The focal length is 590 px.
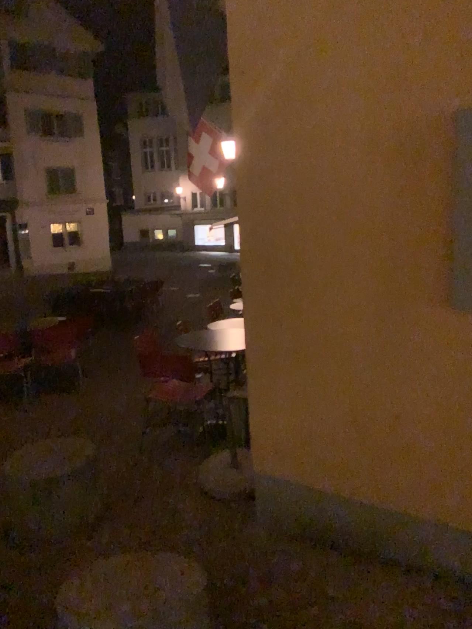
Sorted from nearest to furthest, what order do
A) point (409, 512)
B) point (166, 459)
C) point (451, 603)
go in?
point (451, 603)
point (409, 512)
point (166, 459)

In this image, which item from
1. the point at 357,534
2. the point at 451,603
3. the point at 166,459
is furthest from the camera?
the point at 166,459

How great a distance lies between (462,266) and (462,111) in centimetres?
54

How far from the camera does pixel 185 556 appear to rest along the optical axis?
9.41 feet

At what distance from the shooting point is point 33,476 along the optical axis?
9.84 feet

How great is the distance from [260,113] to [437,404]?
4.58ft

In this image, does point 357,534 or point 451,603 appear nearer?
point 451,603

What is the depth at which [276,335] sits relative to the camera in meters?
2.65

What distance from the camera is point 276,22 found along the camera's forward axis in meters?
2.35

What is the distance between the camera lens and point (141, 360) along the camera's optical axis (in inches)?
157

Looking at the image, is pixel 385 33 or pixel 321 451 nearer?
pixel 385 33

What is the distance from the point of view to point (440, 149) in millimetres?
2100

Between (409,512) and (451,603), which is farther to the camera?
(409,512)

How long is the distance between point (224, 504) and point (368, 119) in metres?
2.23

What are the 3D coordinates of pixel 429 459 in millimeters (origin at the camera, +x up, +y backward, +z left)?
(-579, -2372, -771)

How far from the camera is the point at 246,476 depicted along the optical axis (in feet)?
11.2

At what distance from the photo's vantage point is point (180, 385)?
3.99 metres

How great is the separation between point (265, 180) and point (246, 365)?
89 cm

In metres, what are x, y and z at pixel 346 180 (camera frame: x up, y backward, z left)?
(0.53, -2.33, -0.44)

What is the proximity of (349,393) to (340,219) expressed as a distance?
0.74 m

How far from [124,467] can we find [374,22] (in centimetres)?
315

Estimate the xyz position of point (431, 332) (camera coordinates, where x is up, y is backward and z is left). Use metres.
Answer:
(-0.07, -2.26, -0.75)

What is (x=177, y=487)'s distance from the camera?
3.69 m
